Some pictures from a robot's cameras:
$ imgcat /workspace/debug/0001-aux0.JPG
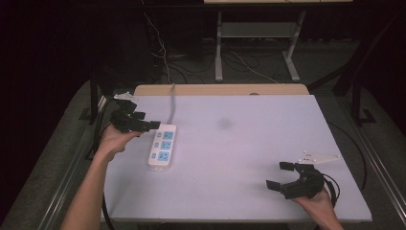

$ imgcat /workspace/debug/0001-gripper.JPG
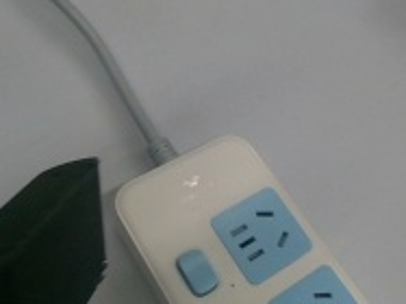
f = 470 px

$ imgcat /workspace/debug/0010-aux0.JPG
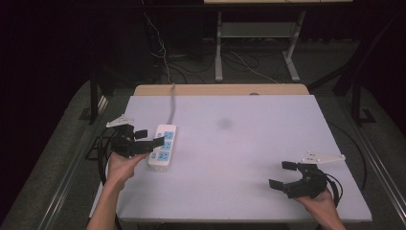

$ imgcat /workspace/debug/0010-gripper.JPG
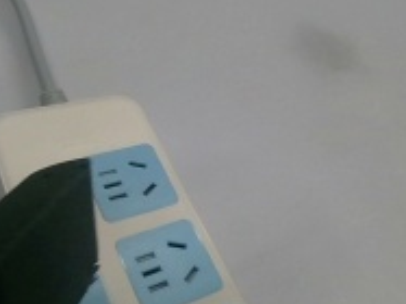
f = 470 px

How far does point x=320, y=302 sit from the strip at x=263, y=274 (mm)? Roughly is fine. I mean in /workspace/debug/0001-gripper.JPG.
26 mm
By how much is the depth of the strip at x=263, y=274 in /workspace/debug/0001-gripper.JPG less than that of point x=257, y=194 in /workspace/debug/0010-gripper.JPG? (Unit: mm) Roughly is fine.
66 mm
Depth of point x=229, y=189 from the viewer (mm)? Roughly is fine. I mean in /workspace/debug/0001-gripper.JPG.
211 mm
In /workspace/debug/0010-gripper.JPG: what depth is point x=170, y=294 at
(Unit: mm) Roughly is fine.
181 mm
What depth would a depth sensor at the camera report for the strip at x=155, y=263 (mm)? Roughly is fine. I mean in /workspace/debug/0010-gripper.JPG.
186 mm
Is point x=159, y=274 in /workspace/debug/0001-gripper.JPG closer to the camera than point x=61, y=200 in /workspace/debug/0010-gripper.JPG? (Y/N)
N
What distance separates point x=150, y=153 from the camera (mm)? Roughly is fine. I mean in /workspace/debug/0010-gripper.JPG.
219 mm
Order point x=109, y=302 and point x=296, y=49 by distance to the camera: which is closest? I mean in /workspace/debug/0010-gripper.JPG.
point x=109, y=302
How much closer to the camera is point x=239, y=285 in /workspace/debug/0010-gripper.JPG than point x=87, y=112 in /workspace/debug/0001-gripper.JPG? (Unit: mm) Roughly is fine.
34 mm
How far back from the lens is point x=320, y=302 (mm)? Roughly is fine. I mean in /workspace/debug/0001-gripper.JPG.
190 mm
